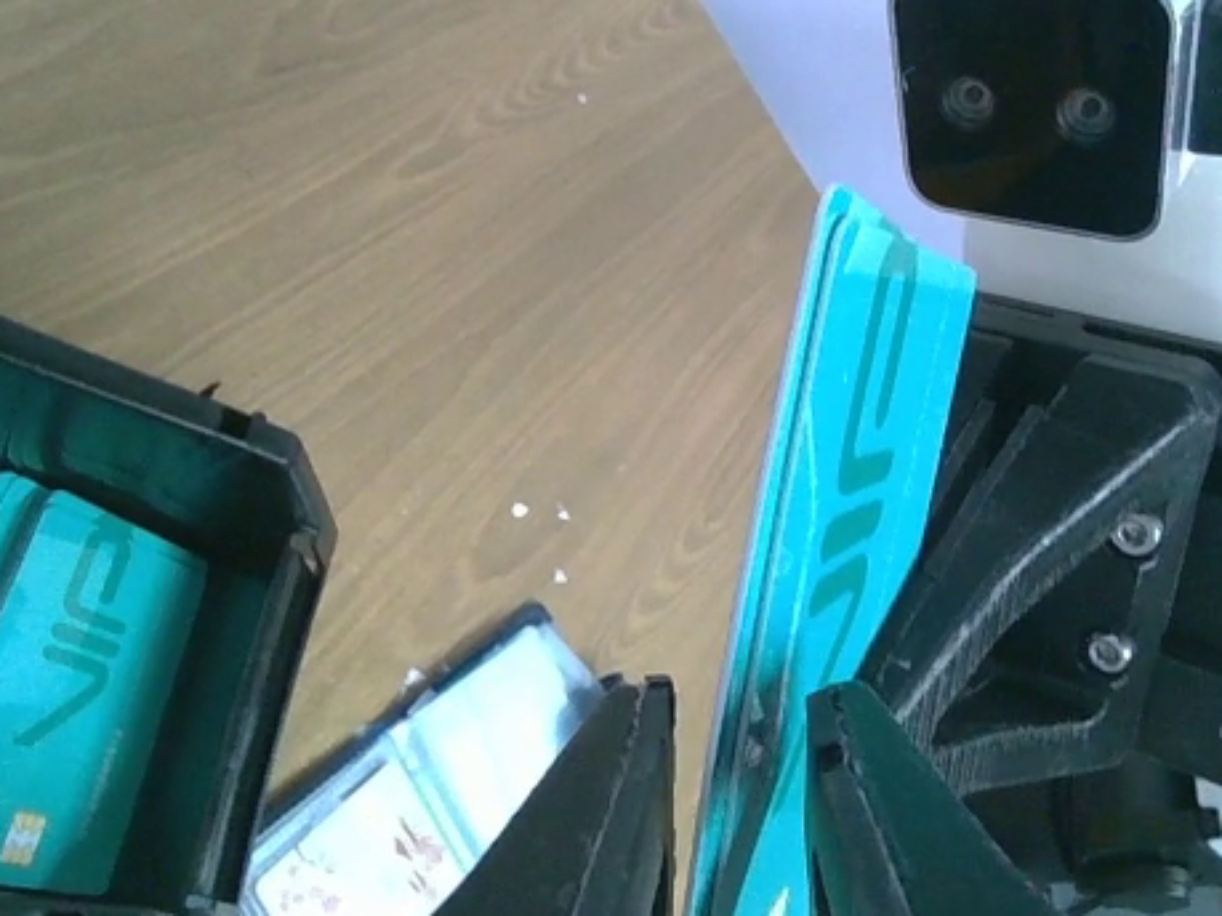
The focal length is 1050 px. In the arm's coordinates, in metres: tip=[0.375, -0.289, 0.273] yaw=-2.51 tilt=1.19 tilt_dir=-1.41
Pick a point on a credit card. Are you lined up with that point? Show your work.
Credit card: pixel (30, 789)
Spot straight below the gripper: (741, 747)
Error right in the image ≈ 0.009 m (measured parallel to the ground, though from here the point appears left of the landing spot)
Error up in the image ≈ 0.021 m (measured parallel to the ground, though from here the point appears below the landing spot)
Image right, in the arm's axes = (cos(yaw), sin(yaw)) = (cos(-2.51), sin(-2.51)) = (-0.807, -0.590)
Image up, in the arm's axes = (-sin(yaw), cos(yaw)) = (0.590, -0.807)
Move = error right × image right + error up × image up = 0.009 × (-0.807, -0.590) + 0.021 × (0.590, -0.807) = (0.005, -0.022) m
New position = tip + move = (0.375, -0.289) + (0.005, -0.022) = (0.380, -0.311) m
Length of the move = √(0.005² + (-0.022)²) = 0.023 m
Lined up (within 0.02 m)? 0.023 ≥ 0.02, so no
